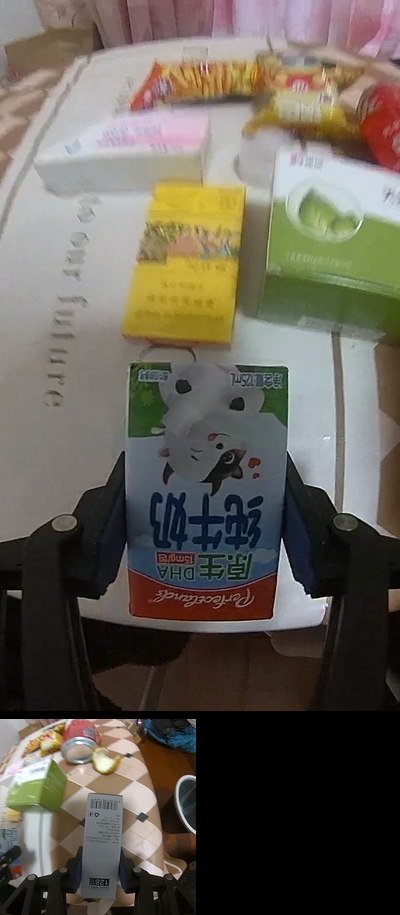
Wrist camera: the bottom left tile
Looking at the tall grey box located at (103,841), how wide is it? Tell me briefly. The tall grey box located at (103,841) measures 4 centimetres across.
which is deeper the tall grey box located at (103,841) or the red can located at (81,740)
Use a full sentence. Of the tall grey box located at (103,841) and the red can located at (81,740), the one sitting further away is the red can.
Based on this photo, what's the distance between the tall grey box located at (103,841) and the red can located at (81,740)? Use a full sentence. The tall grey box located at (103,841) and the red can located at (81,740) sit about 15 centimetres from each other.
